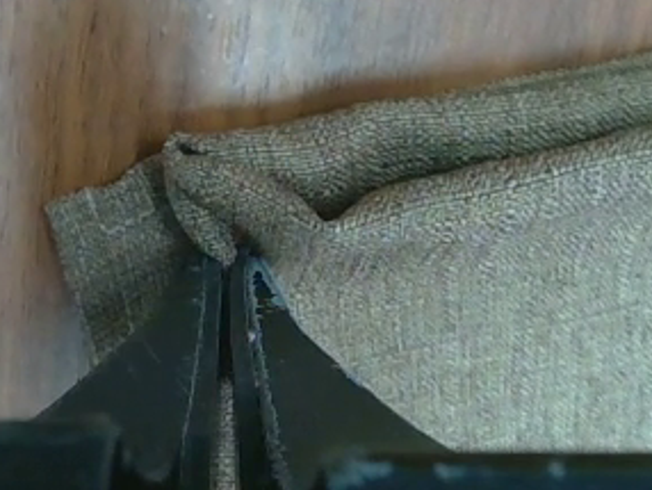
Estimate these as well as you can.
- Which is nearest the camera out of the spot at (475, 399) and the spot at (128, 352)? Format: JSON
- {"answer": "spot at (128, 352)"}
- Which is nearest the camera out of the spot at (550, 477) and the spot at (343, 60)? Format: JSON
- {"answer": "spot at (550, 477)"}
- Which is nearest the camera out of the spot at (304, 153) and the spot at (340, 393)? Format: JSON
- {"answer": "spot at (340, 393)"}
